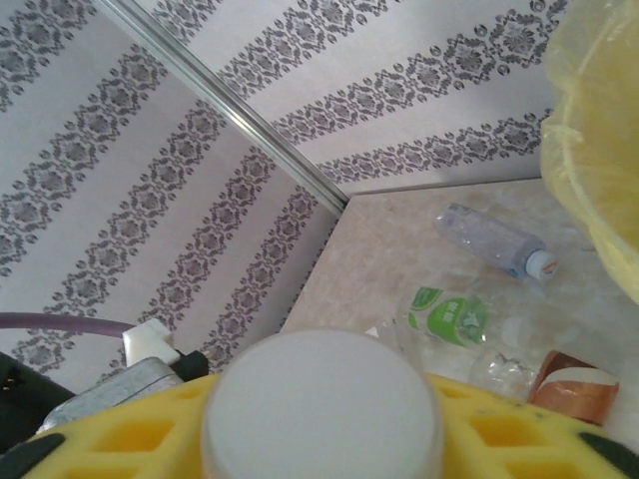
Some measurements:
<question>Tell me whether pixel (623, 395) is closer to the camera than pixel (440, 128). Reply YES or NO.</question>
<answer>YES</answer>
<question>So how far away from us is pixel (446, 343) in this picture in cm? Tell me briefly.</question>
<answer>It's about 50.9 cm away.</answer>
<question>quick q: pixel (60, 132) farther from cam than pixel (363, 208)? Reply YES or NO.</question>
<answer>NO</answer>
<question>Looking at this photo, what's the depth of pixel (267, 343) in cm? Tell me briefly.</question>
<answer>The camera is 7.7 cm from pixel (267, 343).</answer>
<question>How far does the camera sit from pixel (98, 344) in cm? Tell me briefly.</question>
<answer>About 65.7 cm.</answer>
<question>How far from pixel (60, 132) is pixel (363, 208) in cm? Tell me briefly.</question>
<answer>It's about 55.3 cm.</answer>
